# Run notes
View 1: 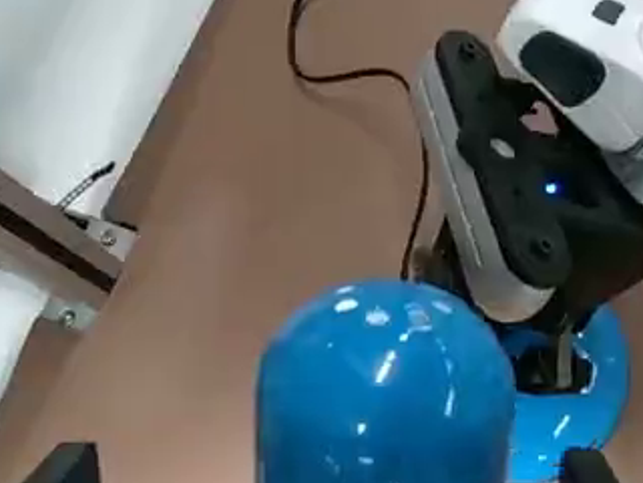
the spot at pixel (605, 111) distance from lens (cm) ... 28.0
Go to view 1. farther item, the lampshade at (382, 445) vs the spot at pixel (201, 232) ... spot at pixel (201, 232)
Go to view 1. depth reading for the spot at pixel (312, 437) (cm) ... 14.1
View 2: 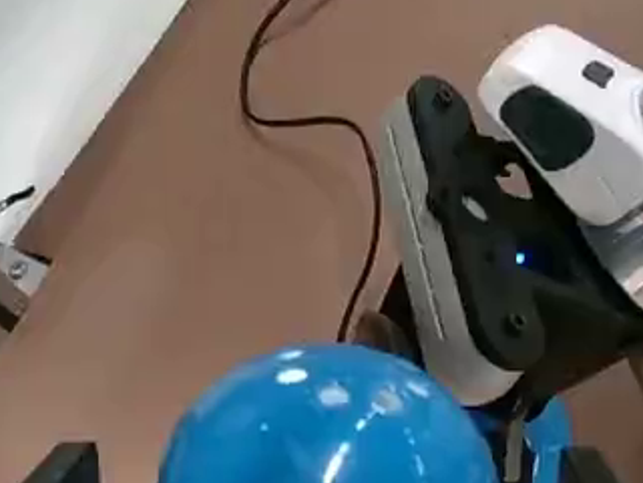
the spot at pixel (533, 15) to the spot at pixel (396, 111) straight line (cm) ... 32.8
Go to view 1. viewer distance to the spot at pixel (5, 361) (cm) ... 55.3
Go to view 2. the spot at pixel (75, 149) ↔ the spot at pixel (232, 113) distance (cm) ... 11.0
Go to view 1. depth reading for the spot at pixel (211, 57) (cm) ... 59.5
